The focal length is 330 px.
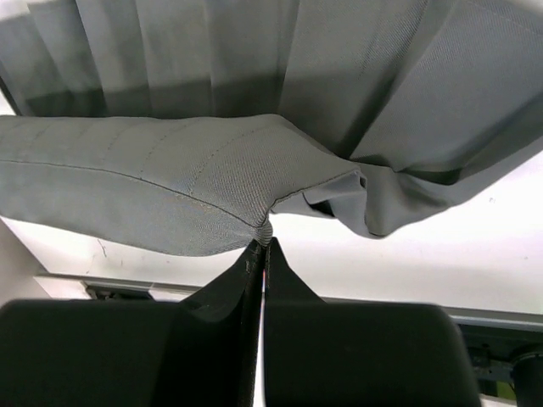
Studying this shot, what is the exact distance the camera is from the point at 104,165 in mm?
194

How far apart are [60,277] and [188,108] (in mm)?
586

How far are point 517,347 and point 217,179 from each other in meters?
0.309

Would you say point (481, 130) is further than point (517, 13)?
Yes

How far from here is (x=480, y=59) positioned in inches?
7.34

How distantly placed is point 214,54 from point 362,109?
0.379ft

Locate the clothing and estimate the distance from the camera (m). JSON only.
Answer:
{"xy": [162, 183], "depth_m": 0.168}

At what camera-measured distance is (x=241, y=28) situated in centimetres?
22.6

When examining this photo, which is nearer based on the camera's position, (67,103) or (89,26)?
(89,26)

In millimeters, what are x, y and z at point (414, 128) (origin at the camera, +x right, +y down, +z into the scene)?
(91, -49, 220)

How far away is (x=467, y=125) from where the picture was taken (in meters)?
0.209

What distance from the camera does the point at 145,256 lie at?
49.0 centimetres

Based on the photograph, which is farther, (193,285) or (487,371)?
(193,285)

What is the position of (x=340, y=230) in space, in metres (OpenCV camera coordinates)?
(0.059, 0.025, 0.312)

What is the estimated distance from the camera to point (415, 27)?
18.9 centimetres

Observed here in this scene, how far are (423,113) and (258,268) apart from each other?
6.48 inches

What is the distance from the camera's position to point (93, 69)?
0.300 metres

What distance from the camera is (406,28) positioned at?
191 millimetres
